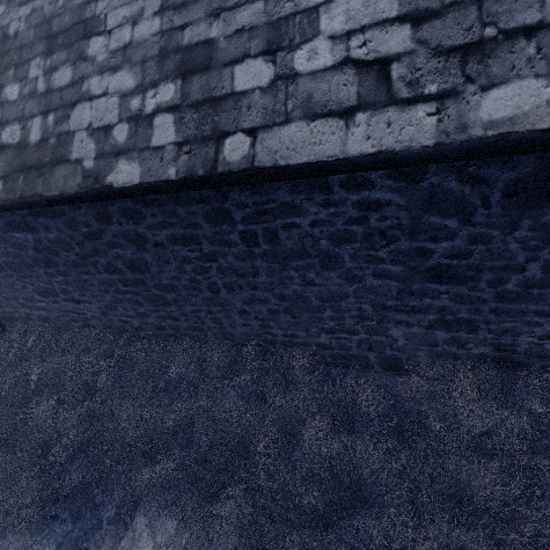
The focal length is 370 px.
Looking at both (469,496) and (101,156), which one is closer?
(469,496)

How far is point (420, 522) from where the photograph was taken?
10.4 feet

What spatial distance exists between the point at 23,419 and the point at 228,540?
3.39 metres

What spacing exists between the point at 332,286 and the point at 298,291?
0.40 metres

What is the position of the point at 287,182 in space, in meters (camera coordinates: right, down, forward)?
(0.11, -0.77, 2.99)

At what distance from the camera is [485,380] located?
370 centimetres

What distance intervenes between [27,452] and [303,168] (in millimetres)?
4681

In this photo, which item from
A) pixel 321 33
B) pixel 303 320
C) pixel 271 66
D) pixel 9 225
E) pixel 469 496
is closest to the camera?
pixel 321 33

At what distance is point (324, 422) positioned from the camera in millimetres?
4004

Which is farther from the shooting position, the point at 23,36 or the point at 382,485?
the point at 23,36

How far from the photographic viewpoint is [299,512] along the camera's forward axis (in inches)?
136

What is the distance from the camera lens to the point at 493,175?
93.9 inches

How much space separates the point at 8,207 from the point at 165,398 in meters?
2.84

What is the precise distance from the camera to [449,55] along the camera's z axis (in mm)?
2172

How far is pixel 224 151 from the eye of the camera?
286cm

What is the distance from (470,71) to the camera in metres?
2.11

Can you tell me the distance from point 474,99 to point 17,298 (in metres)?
6.99

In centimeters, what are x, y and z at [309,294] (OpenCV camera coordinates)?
(37, 19, 386)

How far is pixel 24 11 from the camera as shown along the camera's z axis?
4266 millimetres

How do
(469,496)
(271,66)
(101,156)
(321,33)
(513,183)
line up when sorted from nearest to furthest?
1. (513,183)
2. (321,33)
3. (271,66)
4. (469,496)
5. (101,156)

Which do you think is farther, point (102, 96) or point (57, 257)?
point (57, 257)

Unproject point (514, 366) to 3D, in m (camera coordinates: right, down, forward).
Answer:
(2.33, 0.87, 3.63)

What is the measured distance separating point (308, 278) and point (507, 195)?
6.11 feet
